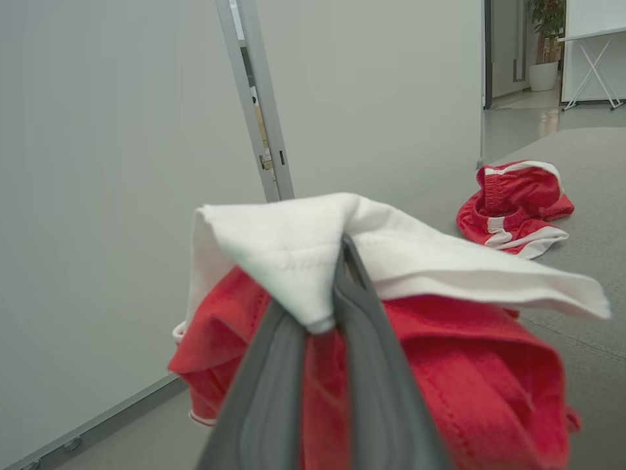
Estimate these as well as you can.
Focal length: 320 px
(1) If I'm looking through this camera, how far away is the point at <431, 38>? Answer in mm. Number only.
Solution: 1002
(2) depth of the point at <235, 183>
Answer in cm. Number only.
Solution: 74.1
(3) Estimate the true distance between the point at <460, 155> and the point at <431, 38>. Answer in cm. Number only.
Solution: 45.2
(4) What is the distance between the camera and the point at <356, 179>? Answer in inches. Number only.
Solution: 37.6
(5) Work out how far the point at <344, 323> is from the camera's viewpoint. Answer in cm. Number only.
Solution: 7.1
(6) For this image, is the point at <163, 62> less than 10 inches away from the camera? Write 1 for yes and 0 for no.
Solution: 0
